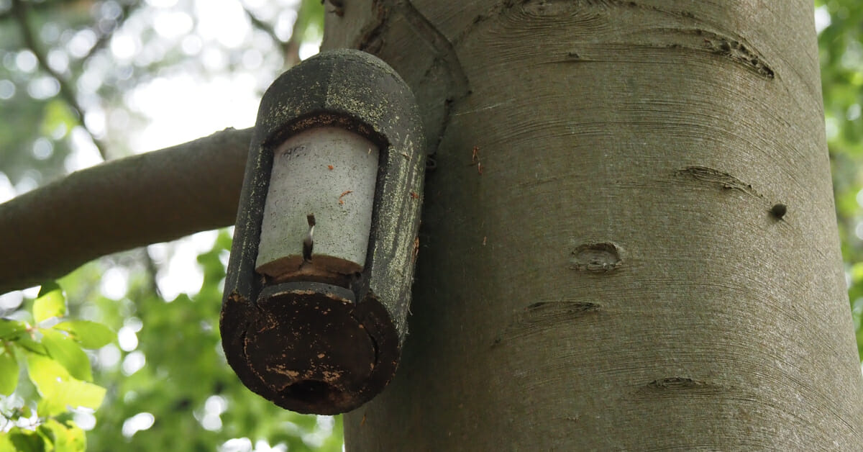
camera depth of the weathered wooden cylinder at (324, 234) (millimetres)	1136
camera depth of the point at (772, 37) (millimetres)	1366
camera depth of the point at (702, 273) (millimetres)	1174
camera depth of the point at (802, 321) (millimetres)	1197
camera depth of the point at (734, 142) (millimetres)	1256
